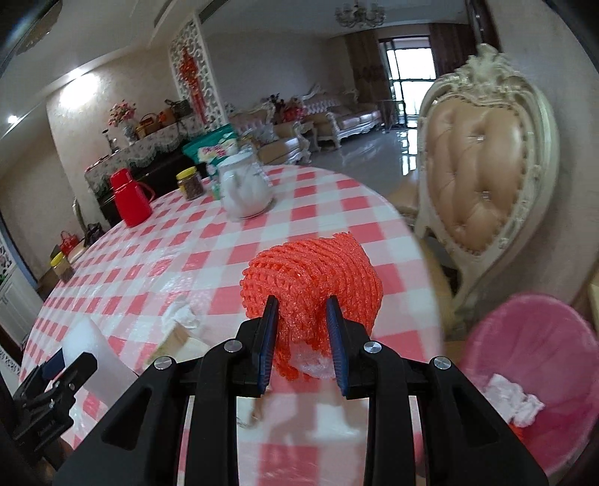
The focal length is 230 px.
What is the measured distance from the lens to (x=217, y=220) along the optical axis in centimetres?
57.1

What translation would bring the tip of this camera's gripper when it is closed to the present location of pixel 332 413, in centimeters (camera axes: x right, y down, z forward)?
(2.7, 11.9, 4.4)

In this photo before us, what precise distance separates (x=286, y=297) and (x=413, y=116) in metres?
5.722

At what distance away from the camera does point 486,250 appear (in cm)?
38.6

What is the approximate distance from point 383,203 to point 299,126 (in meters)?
3.055

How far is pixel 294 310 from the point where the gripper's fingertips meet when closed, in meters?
0.018

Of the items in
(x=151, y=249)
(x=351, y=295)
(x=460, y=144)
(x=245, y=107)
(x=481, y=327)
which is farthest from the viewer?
(x=245, y=107)

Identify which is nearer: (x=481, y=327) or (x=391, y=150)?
(x=481, y=327)

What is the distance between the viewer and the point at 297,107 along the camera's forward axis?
332.5 centimetres

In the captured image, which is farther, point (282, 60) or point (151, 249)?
point (282, 60)

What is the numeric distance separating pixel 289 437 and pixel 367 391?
0.168 metres

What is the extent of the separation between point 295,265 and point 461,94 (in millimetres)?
655

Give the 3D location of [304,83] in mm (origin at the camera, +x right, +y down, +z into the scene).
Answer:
(49, -3243, 3731)

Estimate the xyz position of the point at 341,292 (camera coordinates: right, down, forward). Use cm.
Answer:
(2.2, 2.5, 12.2)

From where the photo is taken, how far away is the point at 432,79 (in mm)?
3322

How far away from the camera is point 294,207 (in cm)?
52.2

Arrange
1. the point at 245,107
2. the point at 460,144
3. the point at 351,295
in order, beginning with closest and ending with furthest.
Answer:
1. the point at 351,295
2. the point at 460,144
3. the point at 245,107

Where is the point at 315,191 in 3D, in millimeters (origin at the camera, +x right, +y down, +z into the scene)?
(34, -140, 568)

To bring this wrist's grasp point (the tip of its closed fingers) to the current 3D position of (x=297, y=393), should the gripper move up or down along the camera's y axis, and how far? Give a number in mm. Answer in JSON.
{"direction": "down", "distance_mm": 110}

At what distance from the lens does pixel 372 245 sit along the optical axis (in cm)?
35.4

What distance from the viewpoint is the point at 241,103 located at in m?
3.026

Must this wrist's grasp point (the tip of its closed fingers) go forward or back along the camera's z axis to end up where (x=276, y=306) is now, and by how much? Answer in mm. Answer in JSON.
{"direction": "back", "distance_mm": 22}

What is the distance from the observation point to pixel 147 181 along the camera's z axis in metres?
2.013

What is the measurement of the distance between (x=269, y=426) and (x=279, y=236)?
0.332m

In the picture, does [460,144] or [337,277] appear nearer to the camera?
[337,277]

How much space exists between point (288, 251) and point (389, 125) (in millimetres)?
5530

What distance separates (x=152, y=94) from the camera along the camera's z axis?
194.6 cm
